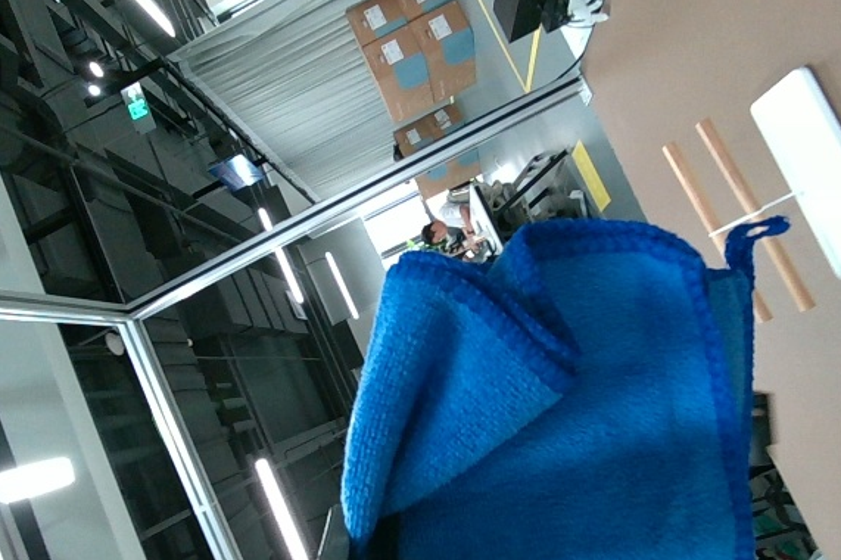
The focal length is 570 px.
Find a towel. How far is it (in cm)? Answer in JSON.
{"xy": [551, 422], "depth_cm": 15.5}
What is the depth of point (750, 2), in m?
0.638
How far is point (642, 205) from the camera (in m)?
1.189
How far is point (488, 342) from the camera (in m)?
0.143
